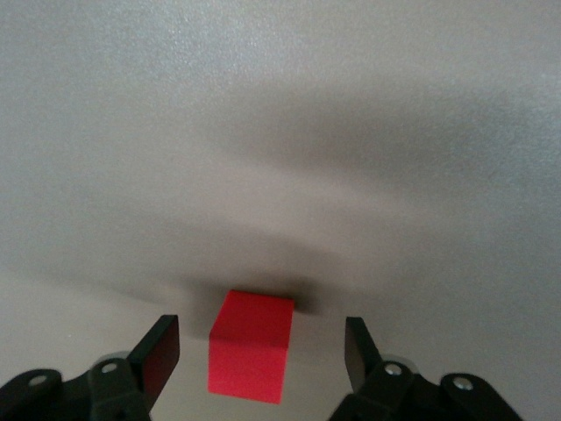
Let me know the depth of the red cube at (x=251, y=346). Measure in mm. Digits only.
137
distance from camera to point (x=60, y=362)? Measure in mm. Digits only.
192
Estimate how far from the lens point (x=373, y=87) is. Measure in mm. Digits only.
123
Does the camera see point (x=273, y=171) from a shorter distance than point (x=88, y=272)? Answer yes or no.
yes
I want to know how far point (x=507, y=171) is from the camera. Measure in mm. Digits only.
128
How much distance separates the camera from point (x=379, y=113)? Measure in mm. Digits only.
126
